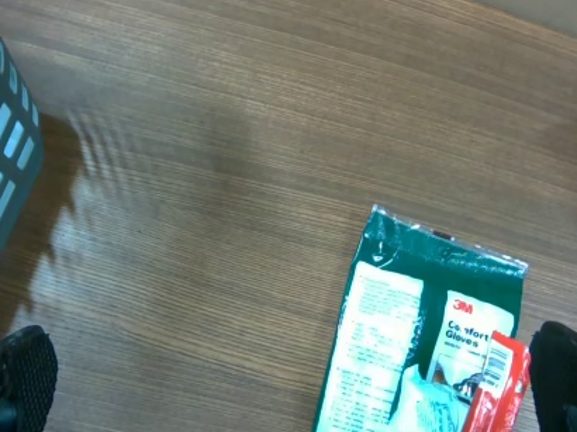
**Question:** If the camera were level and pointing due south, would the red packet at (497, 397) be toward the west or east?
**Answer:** West

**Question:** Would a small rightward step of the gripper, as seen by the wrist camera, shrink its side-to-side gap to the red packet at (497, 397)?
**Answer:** Yes

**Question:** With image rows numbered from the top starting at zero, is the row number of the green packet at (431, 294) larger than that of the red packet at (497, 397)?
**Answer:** No

